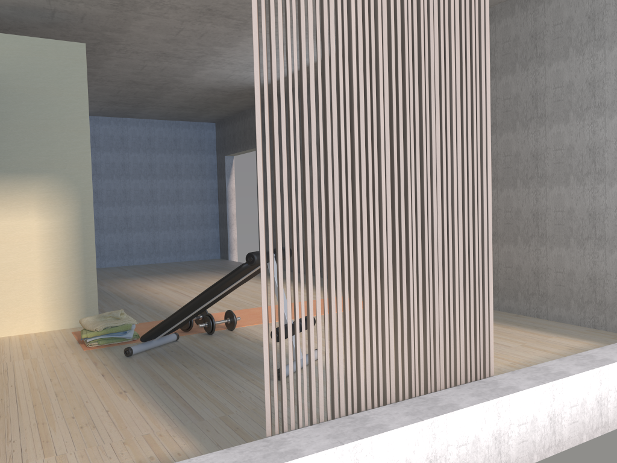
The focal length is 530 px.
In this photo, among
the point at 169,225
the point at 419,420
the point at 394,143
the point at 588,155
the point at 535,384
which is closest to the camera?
the point at 419,420

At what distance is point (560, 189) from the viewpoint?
4.34 metres

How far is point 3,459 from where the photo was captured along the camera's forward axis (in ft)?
7.29

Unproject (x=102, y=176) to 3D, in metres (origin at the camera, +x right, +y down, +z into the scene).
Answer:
(-3.78, -1.00, 9.79)

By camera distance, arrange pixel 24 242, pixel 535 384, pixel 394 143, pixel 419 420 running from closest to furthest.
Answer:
pixel 419 420 → pixel 394 143 → pixel 535 384 → pixel 24 242

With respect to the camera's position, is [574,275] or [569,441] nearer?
[569,441]

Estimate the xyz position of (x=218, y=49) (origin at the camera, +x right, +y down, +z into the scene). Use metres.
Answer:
(-0.99, -2.00, 5.86)

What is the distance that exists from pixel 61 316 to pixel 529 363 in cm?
379

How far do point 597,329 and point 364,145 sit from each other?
3.17 meters

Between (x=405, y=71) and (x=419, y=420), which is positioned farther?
(x=405, y=71)

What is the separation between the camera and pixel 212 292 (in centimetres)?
344

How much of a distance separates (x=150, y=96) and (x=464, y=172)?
6.96 m

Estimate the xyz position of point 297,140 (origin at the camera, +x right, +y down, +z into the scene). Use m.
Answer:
(-0.04, -0.31, 1.81)

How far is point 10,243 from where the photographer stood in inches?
176

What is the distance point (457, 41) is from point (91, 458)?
7.46 feet

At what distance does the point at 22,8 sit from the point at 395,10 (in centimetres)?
386

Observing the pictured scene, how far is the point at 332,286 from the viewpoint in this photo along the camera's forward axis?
1.89m

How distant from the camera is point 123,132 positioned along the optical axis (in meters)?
9.96

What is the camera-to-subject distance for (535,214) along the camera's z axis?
14.9ft

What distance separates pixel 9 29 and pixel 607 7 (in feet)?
16.9

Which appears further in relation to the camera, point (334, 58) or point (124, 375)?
point (124, 375)

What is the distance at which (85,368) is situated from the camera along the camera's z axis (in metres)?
3.49

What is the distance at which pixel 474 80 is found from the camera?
2.23 metres
